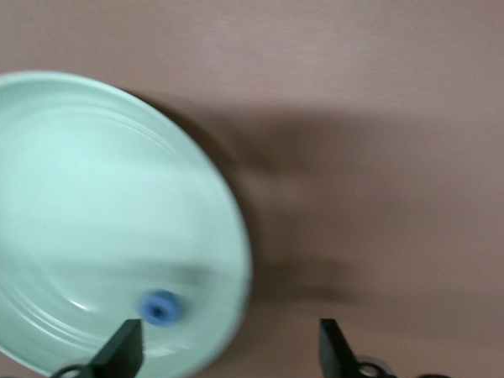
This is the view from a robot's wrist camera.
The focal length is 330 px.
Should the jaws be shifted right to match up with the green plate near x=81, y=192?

No.

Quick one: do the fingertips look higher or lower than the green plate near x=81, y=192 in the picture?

Lower.

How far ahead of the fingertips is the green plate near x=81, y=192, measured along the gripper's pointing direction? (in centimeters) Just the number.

3.8

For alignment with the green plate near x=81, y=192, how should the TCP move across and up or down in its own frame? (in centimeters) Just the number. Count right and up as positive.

[-9.3, 6.7]

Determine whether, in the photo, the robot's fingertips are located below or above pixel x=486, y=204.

Below.

